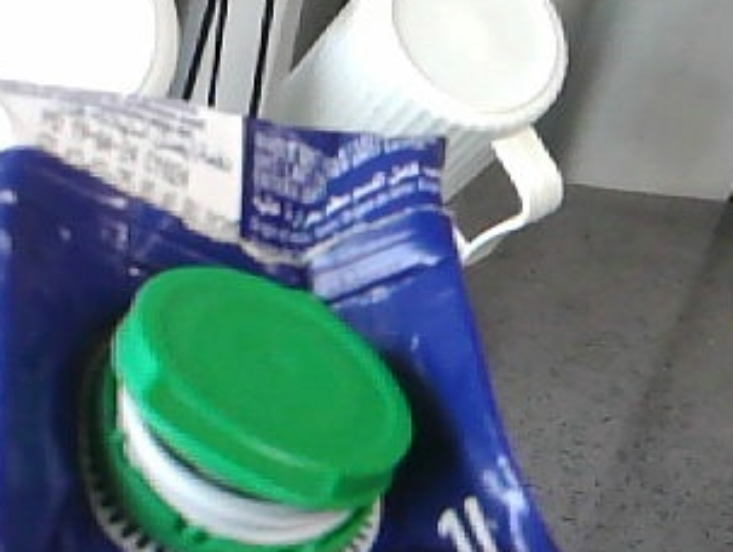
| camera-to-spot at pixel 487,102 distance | 38.5 centimetres |
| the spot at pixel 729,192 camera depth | 71.3 centimetres |
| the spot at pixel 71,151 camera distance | 13.1 centimetres |
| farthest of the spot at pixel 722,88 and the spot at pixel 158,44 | the spot at pixel 722,88 |
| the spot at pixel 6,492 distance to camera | 10.1 centimetres |
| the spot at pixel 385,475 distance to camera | 11.0 centimetres |
